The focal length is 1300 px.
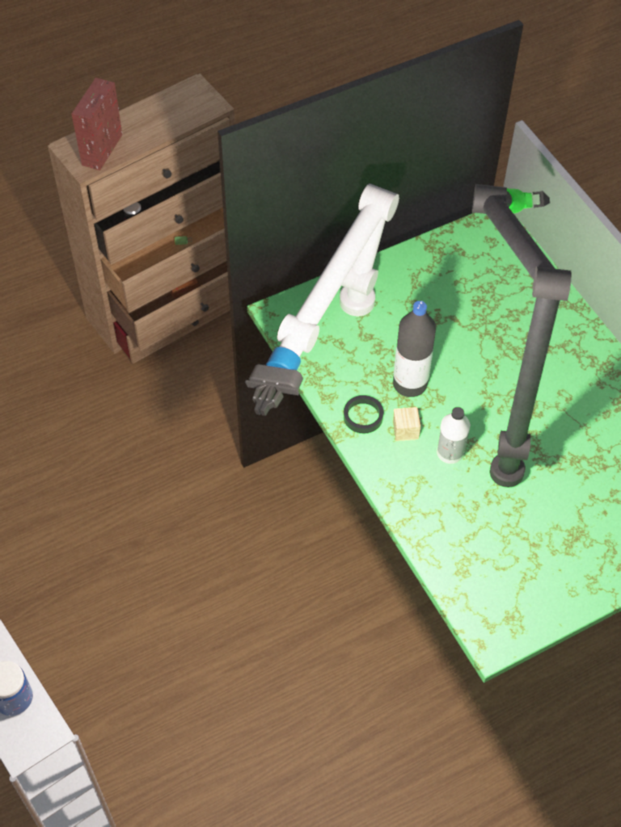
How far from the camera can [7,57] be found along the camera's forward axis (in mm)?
5210

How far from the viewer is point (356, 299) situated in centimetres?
331.4

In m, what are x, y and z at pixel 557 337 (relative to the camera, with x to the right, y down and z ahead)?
(0.632, -0.193, 3.313)

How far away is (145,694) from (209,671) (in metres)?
0.195

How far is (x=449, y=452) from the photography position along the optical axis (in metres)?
3.066

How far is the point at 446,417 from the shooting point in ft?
9.888

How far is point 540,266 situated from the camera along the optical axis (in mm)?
2596

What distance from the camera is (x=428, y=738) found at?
3688 millimetres

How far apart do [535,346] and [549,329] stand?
0.180 feet

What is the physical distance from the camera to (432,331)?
3.019m

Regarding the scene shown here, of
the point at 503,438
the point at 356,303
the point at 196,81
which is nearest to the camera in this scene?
the point at 503,438

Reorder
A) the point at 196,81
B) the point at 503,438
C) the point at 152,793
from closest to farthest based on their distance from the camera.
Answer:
the point at 503,438 < the point at 152,793 < the point at 196,81

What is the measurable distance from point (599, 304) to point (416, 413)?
596mm

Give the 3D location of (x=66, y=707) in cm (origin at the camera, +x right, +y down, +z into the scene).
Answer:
(-70.1, 84.6, 372.9)

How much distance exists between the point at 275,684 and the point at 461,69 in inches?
71.00

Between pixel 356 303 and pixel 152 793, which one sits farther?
pixel 152 793

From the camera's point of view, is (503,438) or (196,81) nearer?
(503,438)

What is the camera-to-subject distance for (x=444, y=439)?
9.959ft

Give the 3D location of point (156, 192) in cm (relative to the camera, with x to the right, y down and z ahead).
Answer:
(-49.2, -70.6, 413.7)

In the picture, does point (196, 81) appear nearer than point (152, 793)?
No

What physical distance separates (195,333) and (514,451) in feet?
5.825

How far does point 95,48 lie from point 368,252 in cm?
251.3

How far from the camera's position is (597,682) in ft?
12.414
